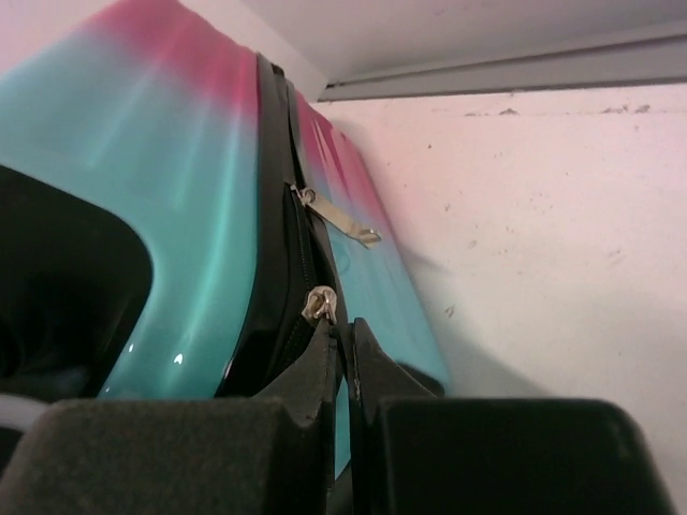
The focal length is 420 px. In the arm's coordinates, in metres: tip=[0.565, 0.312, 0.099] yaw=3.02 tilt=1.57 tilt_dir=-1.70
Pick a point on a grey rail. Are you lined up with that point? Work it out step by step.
Grey rail: at (515, 70)
Going straight down, the gripper lands at: (500, 406)
Offset right in the picture ~ 0.083 m
Offset up in the picture ~ 0.251 m
Picture right, in the arm's axes = (cos(yaw), sin(yaw)) = (cos(3.02), sin(3.02)) = (-0.993, 0.121)
Picture up, in the arm's axes = (-sin(yaw), cos(yaw)) = (-0.121, -0.993)
Move = offset right * picture right + offset up * picture up = 0.083 * (-0.993, 0.121) + 0.251 * (-0.121, -0.993) = (-0.113, -0.239) m
New position = tip + move = (0.565, 0.312) + (-0.113, -0.239) = (0.452, 0.073) m
Length of the move = sqrt((-0.113)**2 + (-0.239)**2) = 0.264 m
Lined up (within 0.02 m)? 0.264 >= 0.02, so no
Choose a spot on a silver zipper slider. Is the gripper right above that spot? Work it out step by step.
Silver zipper slider: at (319, 306)
Going straight down, the gripper lands at: (500, 406)
Offset right in the picture ~ -0.015 m
Offset up in the picture ~ 0.015 m
Picture right, in the arm's axes = (cos(yaw), sin(yaw)) = (cos(3.02), sin(3.02)) = (-0.993, 0.121)
Picture up, in the arm's axes = (-sin(yaw), cos(yaw)) = (-0.121, -0.993)
Move = offset right * picture right + offset up * picture up = -0.015 * (-0.993, 0.121) + 0.015 * (-0.121, -0.993) = (0.013, -0.017) m
New position = tip + move = (0.565, 0.312) + (0.013, -0.017) = (0.578, 0.295) m
Length of the move = sqrt(0.013**2 + (-0.017)**2) = 0.021 m
Lined up (within 0.02 m)? 0.021 >= 0.02, so no
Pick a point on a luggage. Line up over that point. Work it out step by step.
Luggage: at (140, 172)
Going straight down, the gripper lands at: (500, 406)
Offset right in the picture ~ -0.045 m
Offset up in the picture ~ 0.060 m
Picture right, in the arm's axes = (cos(yaw), sin(yaw)) = (cos(3.02), sin(3.02)) = (-0.993, 0.121)
Picture up, in the arm's axes = (-sin(yaw), cos(yaw)) = (-0.121, -0.993)
Move = offset right * picture right + offset up * picture up = -0.045 * (-0.993, 0.121) + 0.060 * (-0.121, -0.993) = (0.037, -0.065) m
New position = tip + move = (0.565, 0.312) + (0.037, -0.065) = (0.602, 0.247) m
Length of the move = sqrt(0.037**2 + (-0.065)**2) = 0.075 m
Lined up before moving (within 0.02 m)? 0.075 >= 0.02, so no
